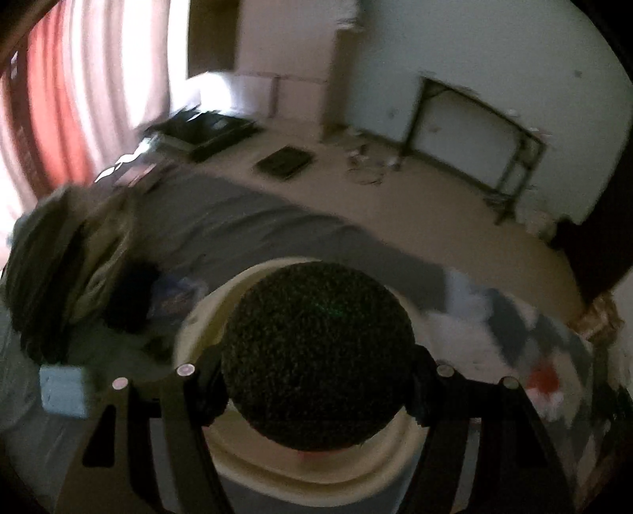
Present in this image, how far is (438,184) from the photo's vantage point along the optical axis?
155.8 centimetres

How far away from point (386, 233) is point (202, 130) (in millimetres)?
1356

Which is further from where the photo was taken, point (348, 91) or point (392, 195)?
point (348, 91)

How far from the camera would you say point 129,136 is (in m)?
1.25

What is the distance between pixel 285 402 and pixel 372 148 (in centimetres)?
193.2

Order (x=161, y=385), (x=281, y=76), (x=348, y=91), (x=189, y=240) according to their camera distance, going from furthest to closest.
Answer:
(x=348, y=91), (x=281, y=76), (x=189, y=240), (x=161, y=385)

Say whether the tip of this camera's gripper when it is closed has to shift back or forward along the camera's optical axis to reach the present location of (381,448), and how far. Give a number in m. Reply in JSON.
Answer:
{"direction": "forward", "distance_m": 0.063}

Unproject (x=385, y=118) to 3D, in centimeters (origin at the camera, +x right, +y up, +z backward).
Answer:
(58.1, 114.7, -168.1)

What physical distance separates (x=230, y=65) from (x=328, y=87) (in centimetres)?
81.7

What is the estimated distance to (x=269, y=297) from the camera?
0.08 m

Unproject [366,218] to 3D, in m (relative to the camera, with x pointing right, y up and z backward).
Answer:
(0.264, 0.205, -1.187)

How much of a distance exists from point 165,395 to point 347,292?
0.07 meters

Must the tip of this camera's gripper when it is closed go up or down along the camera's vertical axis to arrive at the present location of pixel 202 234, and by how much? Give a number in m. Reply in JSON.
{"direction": "up", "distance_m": 0.072}

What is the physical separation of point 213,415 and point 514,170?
89.52 inches

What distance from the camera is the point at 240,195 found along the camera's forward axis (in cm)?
40.0

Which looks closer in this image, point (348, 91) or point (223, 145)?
point (223, 145)

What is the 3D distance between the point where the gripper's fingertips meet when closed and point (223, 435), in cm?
17.9

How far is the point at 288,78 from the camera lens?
1.32 metres

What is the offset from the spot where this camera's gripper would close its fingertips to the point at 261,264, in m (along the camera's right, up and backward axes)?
(-0.067, 0.028, -0.175)

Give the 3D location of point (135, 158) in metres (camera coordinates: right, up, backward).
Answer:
(-0.478, 0.268, -0.474)

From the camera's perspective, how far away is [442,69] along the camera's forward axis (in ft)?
3.84

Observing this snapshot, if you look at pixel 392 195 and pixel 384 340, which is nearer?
pixel 384 340

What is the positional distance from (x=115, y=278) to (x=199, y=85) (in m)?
2.15

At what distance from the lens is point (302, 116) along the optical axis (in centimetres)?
152.6

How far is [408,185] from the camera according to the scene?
4.806ft

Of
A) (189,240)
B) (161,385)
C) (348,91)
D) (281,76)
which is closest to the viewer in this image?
(161,385)

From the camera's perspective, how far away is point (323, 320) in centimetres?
7.8
